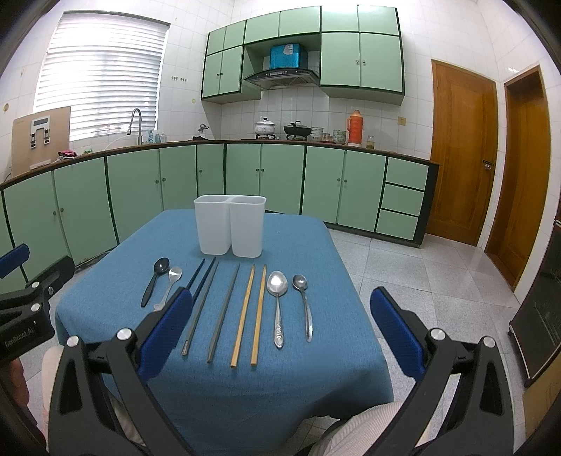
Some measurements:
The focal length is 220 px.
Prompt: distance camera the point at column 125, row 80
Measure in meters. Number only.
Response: 1.28

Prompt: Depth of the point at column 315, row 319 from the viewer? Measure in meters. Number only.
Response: 0.30

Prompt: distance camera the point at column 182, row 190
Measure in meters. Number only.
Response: 1.81

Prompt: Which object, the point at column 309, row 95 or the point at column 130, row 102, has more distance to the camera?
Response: point at column 309, row 95

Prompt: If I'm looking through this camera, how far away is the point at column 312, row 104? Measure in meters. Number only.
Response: 2.14

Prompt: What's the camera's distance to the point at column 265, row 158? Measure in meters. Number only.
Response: 2.05

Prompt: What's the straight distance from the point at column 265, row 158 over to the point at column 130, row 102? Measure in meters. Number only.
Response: 1.56

